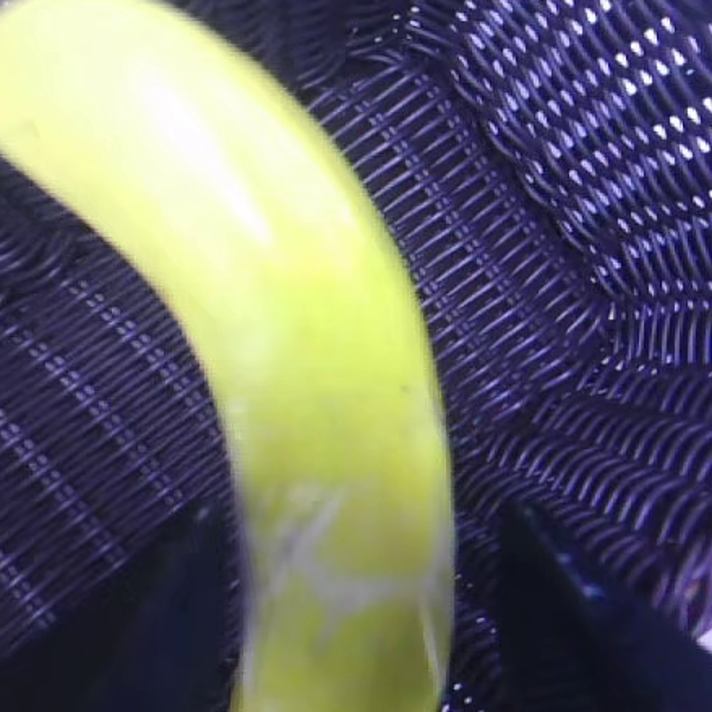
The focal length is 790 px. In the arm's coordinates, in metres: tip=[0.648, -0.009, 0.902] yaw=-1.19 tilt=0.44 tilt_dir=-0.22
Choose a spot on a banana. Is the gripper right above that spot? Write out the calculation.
Banana: pixel (299, 390)
Where the gripper would land: (243, 447)
Gap right in the picture ≈ -0.012 m (measured in the arm's xy plane; from this camera angle, the point appears right of the landing spot)
Gap up in the picture ≈ 0.026 m
Picture right, in the arm's axes = (cos(yaw), sin(yaw)) = (cos(-1.19), sin(-1.19)) = (0.372, -0.928)
Picture up, in the arm's axes = (-sin(yaw), cos(yaw)) = (0.928, 0.372)
Move = gap right × picture right + gap up × picture up = -0.012 × (0.372, -0.928) + 0.026 × (0.928, 0.372) = (0.020, 0.021) m
New position = tip + move = (0.648, -0.009) + (0.020, 0.021) = (0.668, 0.012) m
Length of the move = √(0.020² + 0.021²) = 0.029 m
Lined up (within 0.02 m)? 0.029 ≥ 0.02, so no
